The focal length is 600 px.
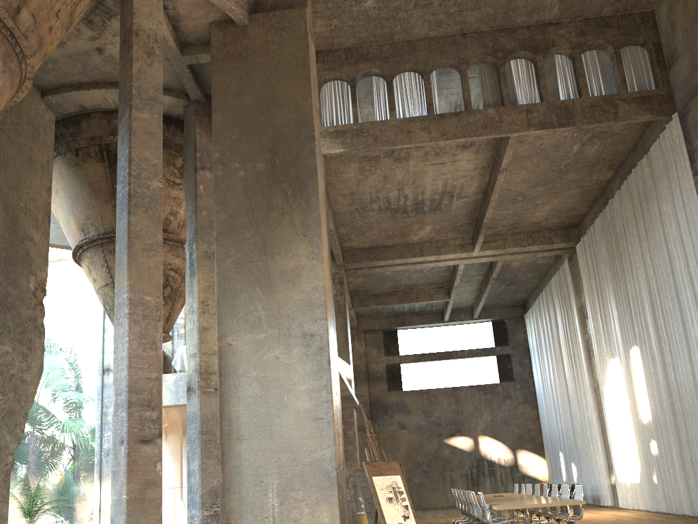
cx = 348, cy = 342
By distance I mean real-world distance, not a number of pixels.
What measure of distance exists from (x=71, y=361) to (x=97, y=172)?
44.5 meters

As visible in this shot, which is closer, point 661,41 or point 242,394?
point 242,394

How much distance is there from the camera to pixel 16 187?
6866 mm

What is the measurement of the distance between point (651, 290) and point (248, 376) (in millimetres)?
12755

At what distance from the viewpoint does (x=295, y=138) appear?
6241 mm

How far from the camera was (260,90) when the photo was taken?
6.41 meters

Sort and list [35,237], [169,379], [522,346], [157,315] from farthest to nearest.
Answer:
[522,346]
[169,379]
[35,237]
[157,315]

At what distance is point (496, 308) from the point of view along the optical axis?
96.7ft

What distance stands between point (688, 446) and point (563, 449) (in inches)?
412

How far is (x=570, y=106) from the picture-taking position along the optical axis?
1357cm

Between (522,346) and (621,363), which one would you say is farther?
(522,346)

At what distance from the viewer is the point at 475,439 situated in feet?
93.4

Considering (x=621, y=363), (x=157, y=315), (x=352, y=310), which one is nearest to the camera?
(x=157, y=315)

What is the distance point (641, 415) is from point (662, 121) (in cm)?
755

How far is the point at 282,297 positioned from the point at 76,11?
3136 mm

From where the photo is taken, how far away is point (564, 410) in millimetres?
23493

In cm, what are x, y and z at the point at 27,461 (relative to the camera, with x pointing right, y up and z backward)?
(-2317, -853, -4319)

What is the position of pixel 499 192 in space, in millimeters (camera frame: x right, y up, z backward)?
(4438, 4415, -17608)

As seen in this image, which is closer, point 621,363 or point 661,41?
point 661,41

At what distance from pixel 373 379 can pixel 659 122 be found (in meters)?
18.0

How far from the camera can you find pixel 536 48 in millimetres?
13973

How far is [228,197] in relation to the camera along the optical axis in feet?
20.2

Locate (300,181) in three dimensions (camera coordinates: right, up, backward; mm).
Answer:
(-499, 1655, -6128)
